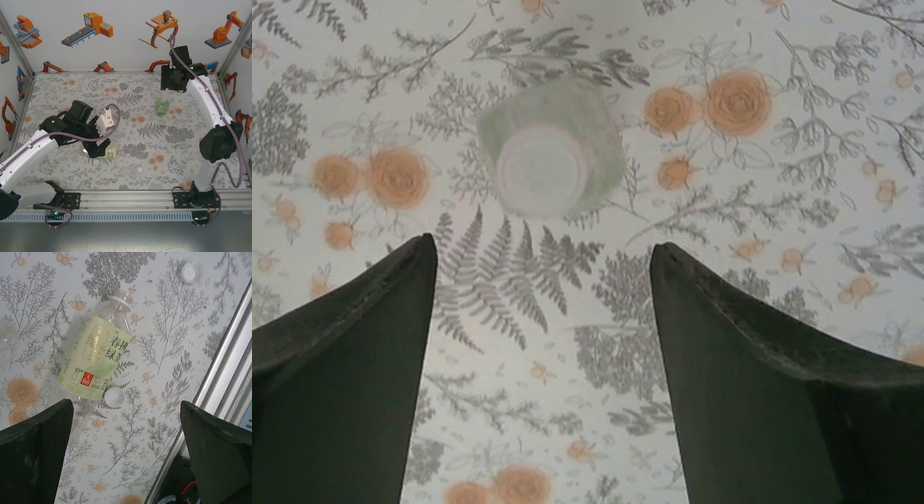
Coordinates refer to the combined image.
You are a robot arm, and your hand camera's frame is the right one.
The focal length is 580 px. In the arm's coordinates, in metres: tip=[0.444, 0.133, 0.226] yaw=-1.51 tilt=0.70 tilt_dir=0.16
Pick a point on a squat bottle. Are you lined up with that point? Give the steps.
Squat bottle: at (549, 150)
Going straight down, the gripper lands at: (557, 204)
Gap right in the picture ~ -0.003 m
Gap up in the picture ~ 0.019 m
Picture right, in the arm's axes = (cos(yaw), sin(yaw)) = (cos(-1.51), sin(-1.51)) = (0.061, -0.998)
Picture up, in the arm's axes = (-sin(yaw), cos(yaw)) = (0.998, 0.061)
Move = gap right * picture right + gap up * picture up = -0.003 * (0.061, -0.998) + 0.019 * (0.998, 0.061) = (0.019, 0.004) m
Goal = tip + move = (0.444, 0.133) + (0.019, 0.004) = (0.463, 0.137) m
Length of the move = sqrt(0.019**2 + 0.004**2) = 0.019 m
Lined up (within 0.02 m)? 0.019 < 0.02, so yes
